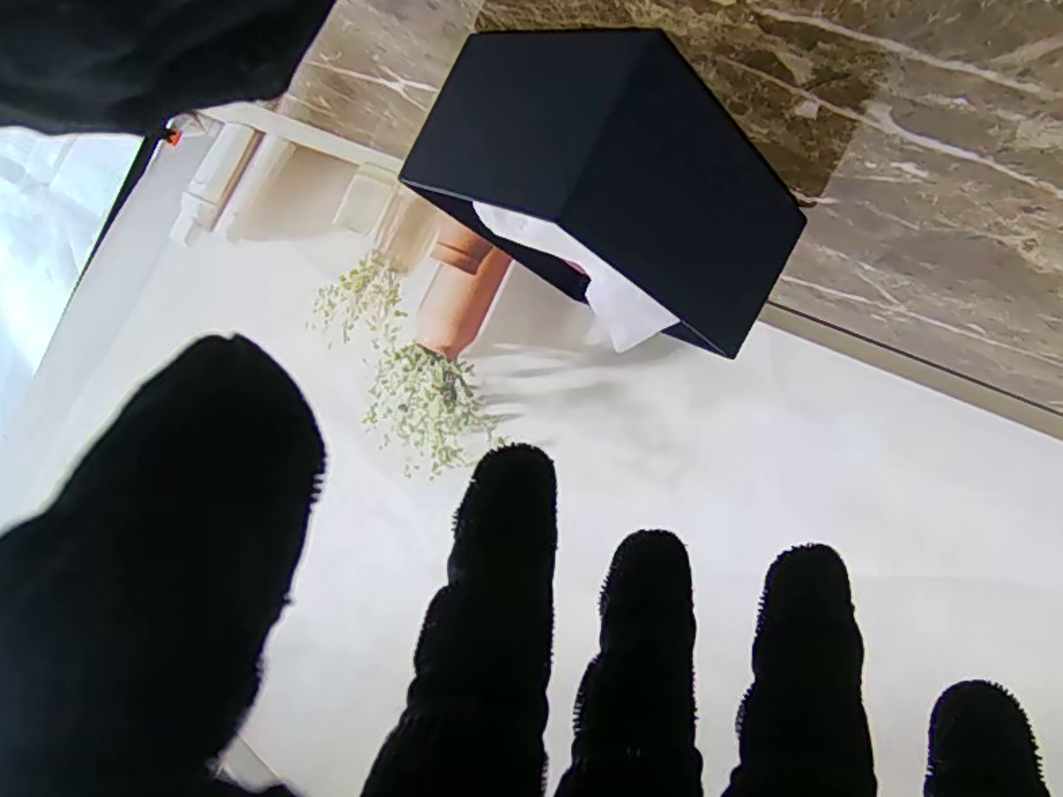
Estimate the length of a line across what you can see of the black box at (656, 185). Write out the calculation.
True size ~ 17.2 cm
Edge pixels: (448, 75), (787, 254)
Size in pixels = sqrt((787 - 448)**2 + (254 - 75)**2) = 383 px
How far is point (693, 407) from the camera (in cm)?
63.8
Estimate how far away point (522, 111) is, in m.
0.287
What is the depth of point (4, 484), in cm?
107.7
